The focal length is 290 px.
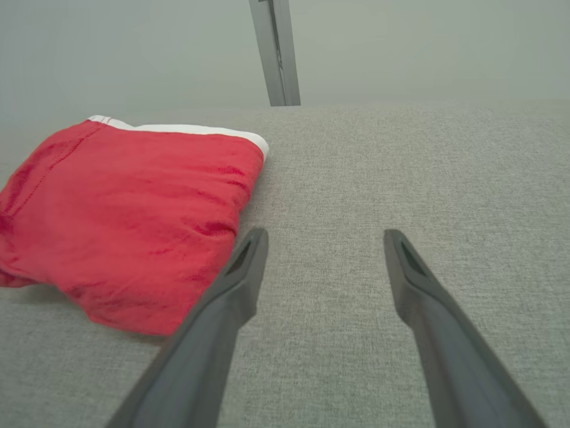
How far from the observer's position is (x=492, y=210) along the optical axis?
0.196 meters

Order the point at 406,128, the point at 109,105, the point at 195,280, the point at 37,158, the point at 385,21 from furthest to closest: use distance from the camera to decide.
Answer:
the point at 109,105 > the point at 385,21 > the point at 406,128 > the point at 37,158 > the point at 195,280

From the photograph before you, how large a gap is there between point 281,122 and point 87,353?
0.925ft

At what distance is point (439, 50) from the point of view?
22.42 inches

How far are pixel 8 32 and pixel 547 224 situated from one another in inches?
42.56

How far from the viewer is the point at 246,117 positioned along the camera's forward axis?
379mm

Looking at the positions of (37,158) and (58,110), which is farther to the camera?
(58,110)

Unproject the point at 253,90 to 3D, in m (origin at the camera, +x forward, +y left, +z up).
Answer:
(0.703, 0.072, 0.293)

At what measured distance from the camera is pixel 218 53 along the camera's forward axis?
0.662 m

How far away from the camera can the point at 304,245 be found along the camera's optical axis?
7.82 inches

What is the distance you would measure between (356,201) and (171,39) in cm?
65.2

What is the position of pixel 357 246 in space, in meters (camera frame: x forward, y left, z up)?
(0.191, -0.048, -0.022)

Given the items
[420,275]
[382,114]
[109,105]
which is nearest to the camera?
[420,275]

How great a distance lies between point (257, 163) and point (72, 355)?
0.561ft

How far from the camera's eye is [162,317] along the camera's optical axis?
15.8 centimetres

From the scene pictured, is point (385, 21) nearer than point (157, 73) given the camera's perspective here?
Yes

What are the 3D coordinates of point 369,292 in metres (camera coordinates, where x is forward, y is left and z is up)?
(0.167, -0.050, -0.046)

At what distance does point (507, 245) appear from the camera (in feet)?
0.569

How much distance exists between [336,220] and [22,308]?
21.9cm

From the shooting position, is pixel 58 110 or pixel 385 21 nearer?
pixel 385 21

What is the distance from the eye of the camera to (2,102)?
0.849 m

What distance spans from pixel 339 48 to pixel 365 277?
587mm

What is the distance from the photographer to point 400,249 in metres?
0.091
